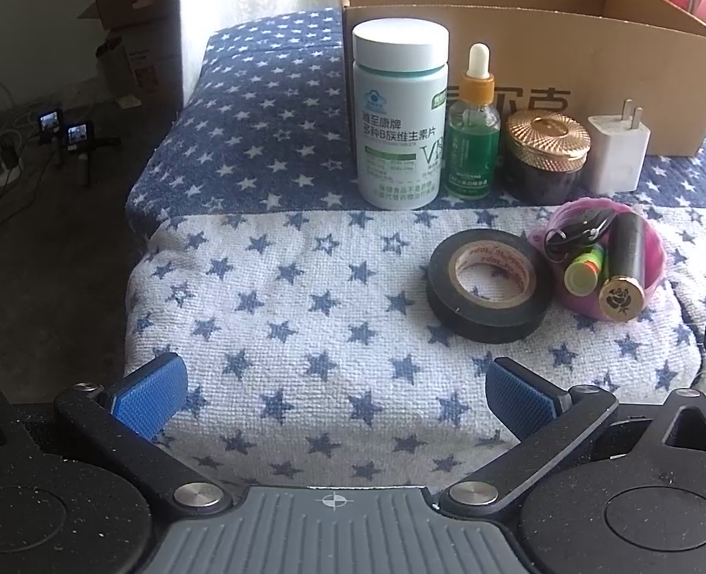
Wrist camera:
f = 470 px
[INFO] proximity winner the point at column 287, row 336 vs the point at column 141, row 408: the point at column 141, row 408
[INFO] the point at column 668, row 81 depth: 258 millimeters
[INFO] Euclidean distance the point at column 287, row 336 to the point at column 668, row 81: 314 millimeters
[INFO] estimated depth of the point at column 361, row 435: 191 millimeters
[INFO] farther from camera (the point at column 250, row 30 vs the point at column 4, row 499): the point at column 250, row 30
[INFO] depth of the point at column 674, row 92: 264 millimeters
